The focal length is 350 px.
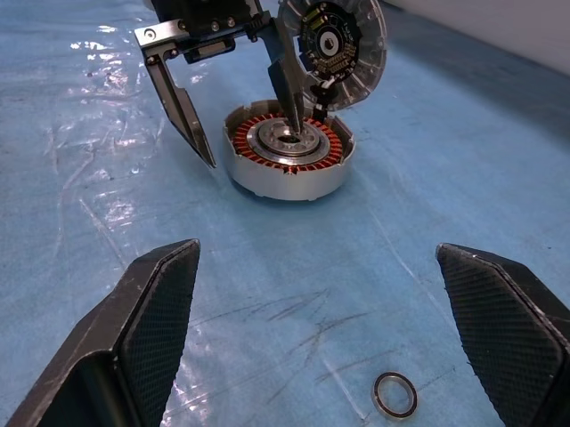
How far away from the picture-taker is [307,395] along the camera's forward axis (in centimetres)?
15.7

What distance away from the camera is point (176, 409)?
0.490 ft

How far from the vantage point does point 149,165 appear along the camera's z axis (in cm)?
26.7

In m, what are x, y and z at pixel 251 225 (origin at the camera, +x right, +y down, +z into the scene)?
(-0.019, 0.006, 0.227)

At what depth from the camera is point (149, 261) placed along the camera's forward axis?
0.258 feet

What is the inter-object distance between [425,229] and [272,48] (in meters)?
0.16

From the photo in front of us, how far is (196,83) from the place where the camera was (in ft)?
1.21

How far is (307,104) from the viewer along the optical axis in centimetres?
26.8

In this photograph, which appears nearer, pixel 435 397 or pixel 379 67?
pixel 435 397

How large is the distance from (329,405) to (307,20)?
232 mm

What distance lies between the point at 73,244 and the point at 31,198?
56 mm

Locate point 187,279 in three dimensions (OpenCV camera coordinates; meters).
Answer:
(-0.024, 0.016, 0.090)

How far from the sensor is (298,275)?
0.667ft

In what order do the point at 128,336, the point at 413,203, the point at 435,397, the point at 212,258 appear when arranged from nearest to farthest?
the point at 128,336, the point at 435,397, the point at 212,258, the point at 413,203

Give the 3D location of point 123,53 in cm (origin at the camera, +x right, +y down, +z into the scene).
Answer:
(-18.5, -19.1, 40.8)

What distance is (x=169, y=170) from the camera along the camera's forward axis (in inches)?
10.35

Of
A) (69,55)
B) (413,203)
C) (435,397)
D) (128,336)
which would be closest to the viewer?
(128,336)

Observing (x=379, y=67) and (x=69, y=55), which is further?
(x=69, y=55)

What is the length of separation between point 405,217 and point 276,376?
0.480ft

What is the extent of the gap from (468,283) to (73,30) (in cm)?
54.3

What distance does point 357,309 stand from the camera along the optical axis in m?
0.19

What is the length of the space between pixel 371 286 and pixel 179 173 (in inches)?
6.22
